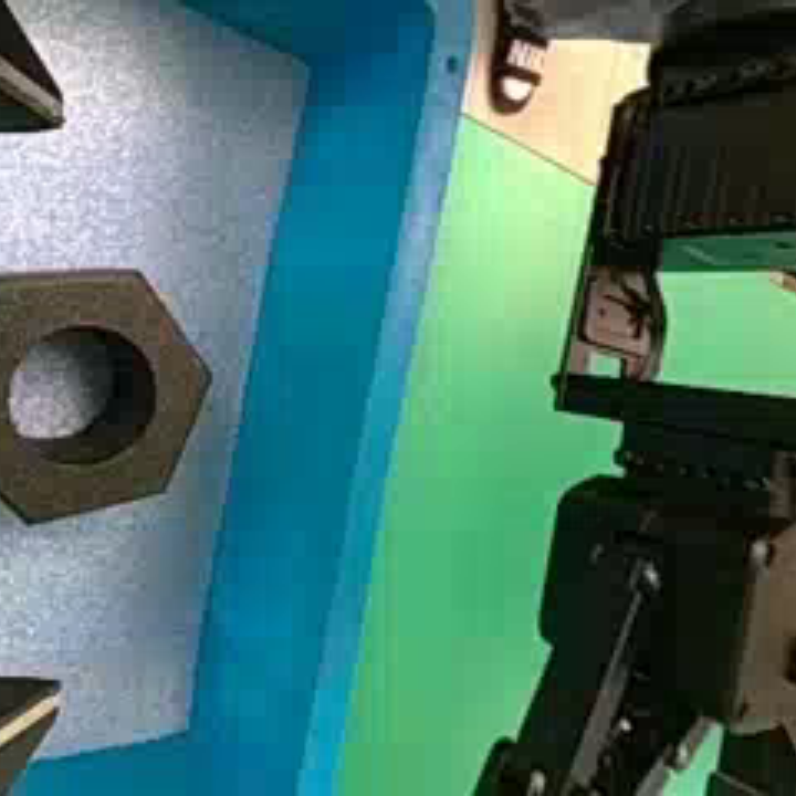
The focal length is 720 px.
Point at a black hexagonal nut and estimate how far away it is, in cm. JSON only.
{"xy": [67, 475], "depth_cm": 27.3}
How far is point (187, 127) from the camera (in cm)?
30.6
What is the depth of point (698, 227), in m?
0.18
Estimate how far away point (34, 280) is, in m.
0.25
